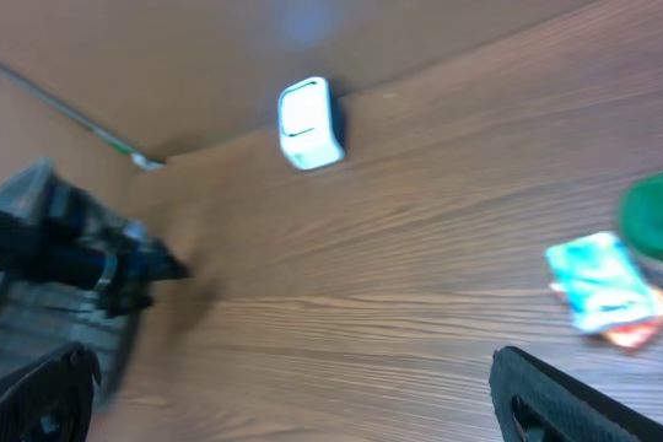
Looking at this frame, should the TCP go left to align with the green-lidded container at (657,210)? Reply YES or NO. NO
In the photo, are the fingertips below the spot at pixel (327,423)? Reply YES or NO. NO.
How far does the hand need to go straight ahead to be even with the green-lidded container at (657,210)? 0.203 m along the approach axis.
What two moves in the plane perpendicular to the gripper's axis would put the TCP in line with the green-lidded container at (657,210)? Shift 0.267 m right and 0.046 m down.
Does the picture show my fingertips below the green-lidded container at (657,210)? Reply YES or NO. YES.
